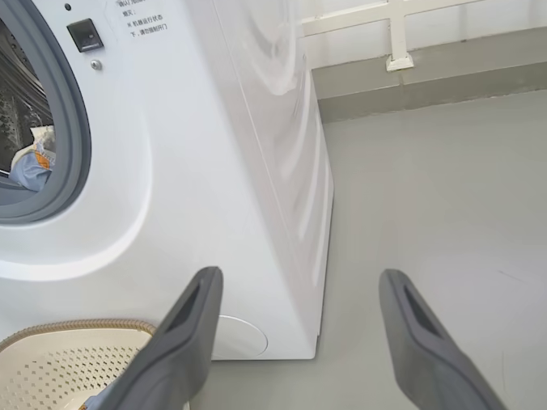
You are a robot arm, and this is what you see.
(1) Could you estimate how far the surface at x=192, y=163 is from the camera? Use cm. Round it.
Solution: 35 centimetres
(2) Guess how far the surface at x=286, y=327 is from the lens. Use cm. Round it.
Solution: 48 centimetres
(3) Is the surface at x=69, y=373 in excess of 38 centimetres from the lens? Yes or no?
Solution: yes
(4) Say the depth of the surface at x=479, y=172. Use cm. Round it.
Solution: 76 centimetres
